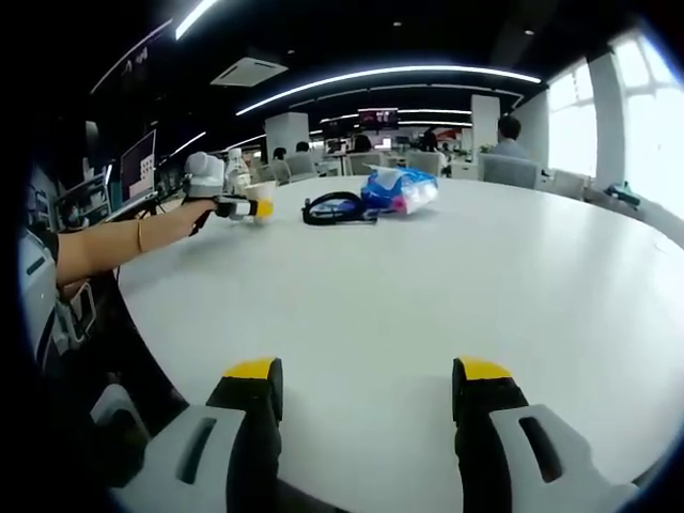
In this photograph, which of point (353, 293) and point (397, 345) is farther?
point (353, 293)

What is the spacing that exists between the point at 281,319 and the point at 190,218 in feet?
0.90

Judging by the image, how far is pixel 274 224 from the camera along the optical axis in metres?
0.44

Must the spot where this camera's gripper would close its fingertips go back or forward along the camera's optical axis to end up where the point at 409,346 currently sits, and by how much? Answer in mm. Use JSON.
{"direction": "forward", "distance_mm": 24}

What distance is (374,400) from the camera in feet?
0.38

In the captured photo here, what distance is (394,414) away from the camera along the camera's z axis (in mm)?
105

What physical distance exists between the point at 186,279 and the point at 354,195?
1.196 ft

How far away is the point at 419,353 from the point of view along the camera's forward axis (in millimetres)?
145

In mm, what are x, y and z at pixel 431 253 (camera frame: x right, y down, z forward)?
(91, -11, 281)

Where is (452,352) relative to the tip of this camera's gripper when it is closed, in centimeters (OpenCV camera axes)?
(5.4, 0.8, 1.4)

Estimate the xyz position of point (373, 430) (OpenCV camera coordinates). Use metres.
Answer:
(0.007, 0.090, 0.097)

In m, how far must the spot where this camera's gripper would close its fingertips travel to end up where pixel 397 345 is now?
0.03

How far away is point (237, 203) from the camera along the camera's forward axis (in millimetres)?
354

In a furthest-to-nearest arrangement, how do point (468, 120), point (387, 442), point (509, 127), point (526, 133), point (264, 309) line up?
point (468, 120)
point (526, 133)
point (509, 127)
point (264, 309)
point (387, 442)

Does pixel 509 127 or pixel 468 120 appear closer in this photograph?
pixel 509 127

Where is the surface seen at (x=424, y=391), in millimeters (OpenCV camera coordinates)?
(39, 78, 117)

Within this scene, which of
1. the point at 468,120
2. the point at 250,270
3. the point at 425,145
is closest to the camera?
the point at 250,270

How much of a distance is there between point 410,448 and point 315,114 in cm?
613.6

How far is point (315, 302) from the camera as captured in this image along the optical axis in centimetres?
20.4

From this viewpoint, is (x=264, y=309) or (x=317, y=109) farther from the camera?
(x=317, y=109)

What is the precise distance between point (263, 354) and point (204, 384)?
54 mm

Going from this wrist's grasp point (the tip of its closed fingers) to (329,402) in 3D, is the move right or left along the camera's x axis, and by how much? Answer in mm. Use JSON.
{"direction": "left", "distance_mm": 29}

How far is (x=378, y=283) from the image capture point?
228 millimetres

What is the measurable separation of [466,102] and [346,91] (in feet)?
9.82

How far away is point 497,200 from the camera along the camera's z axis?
23.08 inches

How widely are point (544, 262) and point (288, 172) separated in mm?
3848

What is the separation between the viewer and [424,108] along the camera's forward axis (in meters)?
4.56
